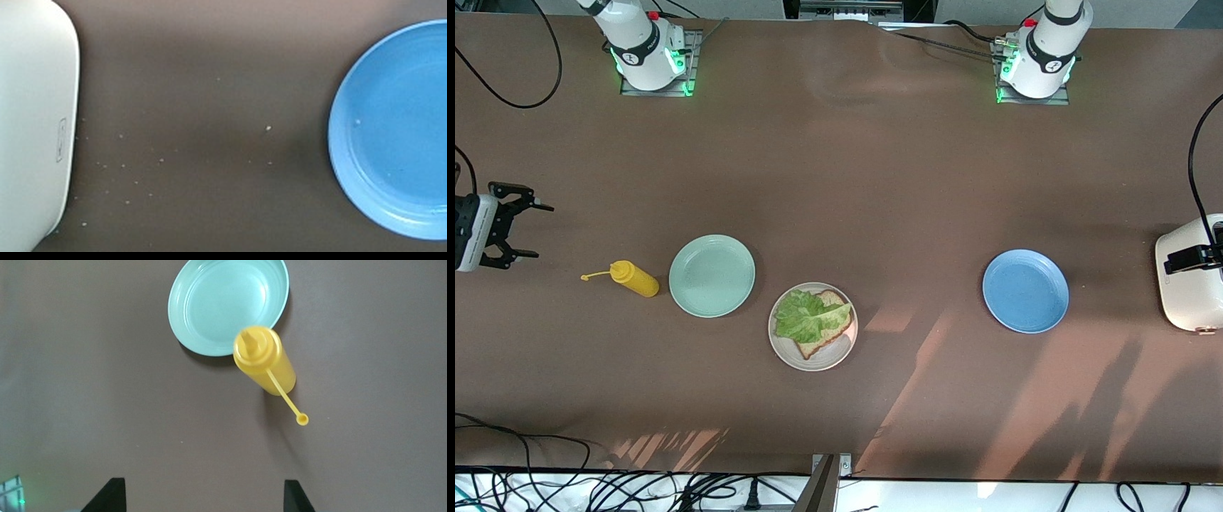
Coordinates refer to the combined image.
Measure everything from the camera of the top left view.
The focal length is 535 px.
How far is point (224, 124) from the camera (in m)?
0.49
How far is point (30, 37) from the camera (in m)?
0.38
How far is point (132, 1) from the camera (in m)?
0.47
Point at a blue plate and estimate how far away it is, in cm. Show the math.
Location: (443, 127)
Endpoints: (443, 19), (443, 240)
Size in pixels = 240 - 19 = 221 px
Physical size ≈ 20.1 cm
Depth = focal length × physical size / size in pixels = 535 × 20.1 / 221 = 48.7 cm
